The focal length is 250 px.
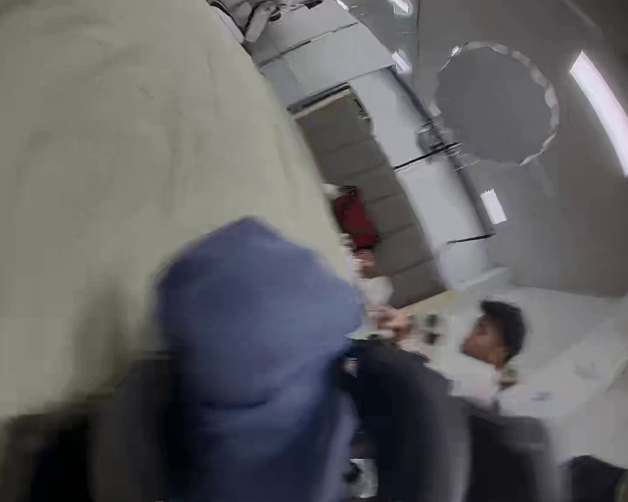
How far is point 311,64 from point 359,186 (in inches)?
95.10

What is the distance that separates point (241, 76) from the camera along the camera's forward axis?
442 mm

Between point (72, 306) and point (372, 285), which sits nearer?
point (72, 306)

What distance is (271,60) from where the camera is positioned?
264.0 centimetres

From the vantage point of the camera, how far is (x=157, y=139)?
126 millimetres

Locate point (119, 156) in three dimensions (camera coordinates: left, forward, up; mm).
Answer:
(98, 92, 48)

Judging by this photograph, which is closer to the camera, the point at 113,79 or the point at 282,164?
the point at 113,79

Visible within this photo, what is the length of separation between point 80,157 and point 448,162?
7.765 metres

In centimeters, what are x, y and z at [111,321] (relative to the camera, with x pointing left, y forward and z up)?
(7.4, 6.9, -2.8)

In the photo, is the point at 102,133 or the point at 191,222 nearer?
the point at 102,133

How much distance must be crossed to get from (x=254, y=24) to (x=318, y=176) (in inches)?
79.82

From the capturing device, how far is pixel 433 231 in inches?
248.46

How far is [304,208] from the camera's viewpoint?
49.1cm

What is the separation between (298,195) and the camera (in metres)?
0.491

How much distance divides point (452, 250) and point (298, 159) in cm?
674.7

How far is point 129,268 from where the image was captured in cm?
8.5

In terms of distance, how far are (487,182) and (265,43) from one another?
6.189 meters

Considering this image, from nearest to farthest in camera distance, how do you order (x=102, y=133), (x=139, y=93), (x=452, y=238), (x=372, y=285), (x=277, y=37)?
(x=102, y=133) → (x=139, y=93) → (x=372, y=285) → (x=277, y=37) → (x=452, y=238)

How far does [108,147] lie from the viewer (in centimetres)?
8.6

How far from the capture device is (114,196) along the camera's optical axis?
85 millimetres

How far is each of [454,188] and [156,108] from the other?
293.47 inches

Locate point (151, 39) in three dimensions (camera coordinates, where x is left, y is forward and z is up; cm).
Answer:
(14.8, 13.8, 20.3)

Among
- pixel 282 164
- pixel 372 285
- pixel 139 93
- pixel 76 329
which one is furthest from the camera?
pixel 372 285
